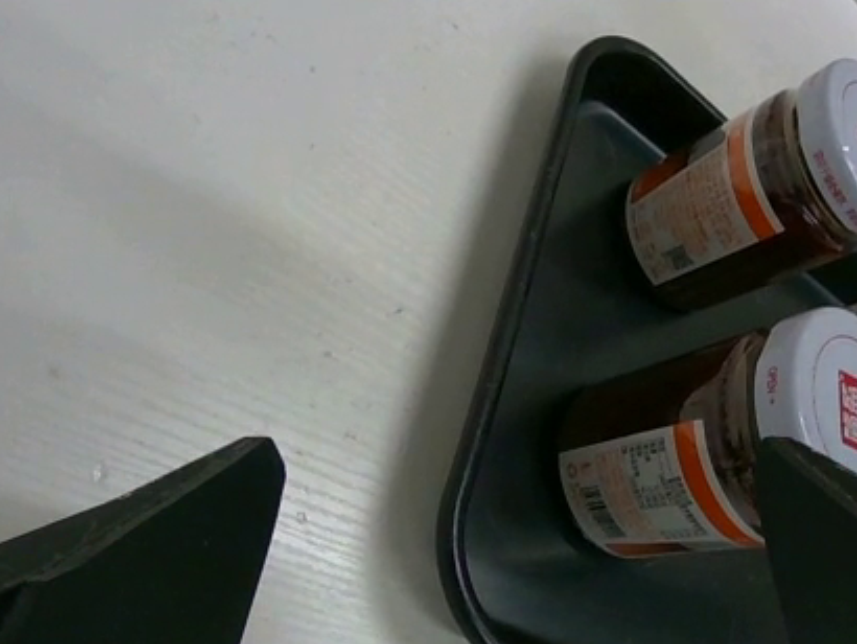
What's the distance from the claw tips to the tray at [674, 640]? 0.164m
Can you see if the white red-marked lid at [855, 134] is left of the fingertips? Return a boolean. false
